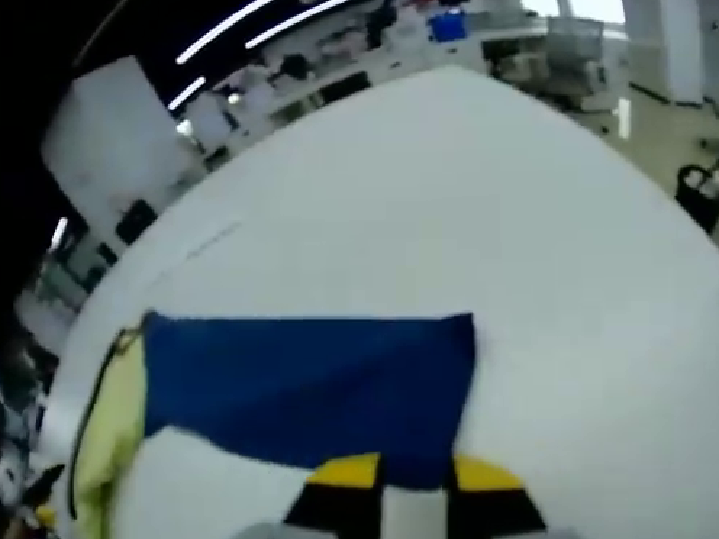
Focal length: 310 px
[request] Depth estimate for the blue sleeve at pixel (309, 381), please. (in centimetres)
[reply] ~16.9 centimetres
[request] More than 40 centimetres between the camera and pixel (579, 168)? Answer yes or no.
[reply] no
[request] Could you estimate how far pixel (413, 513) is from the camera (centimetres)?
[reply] ~9.7 centimetres
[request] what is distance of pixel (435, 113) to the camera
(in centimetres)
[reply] ~41.5 centimetres
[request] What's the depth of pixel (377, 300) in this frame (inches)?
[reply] ~7.6 inches
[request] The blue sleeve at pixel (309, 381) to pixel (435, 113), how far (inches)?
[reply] ~16.4 inches
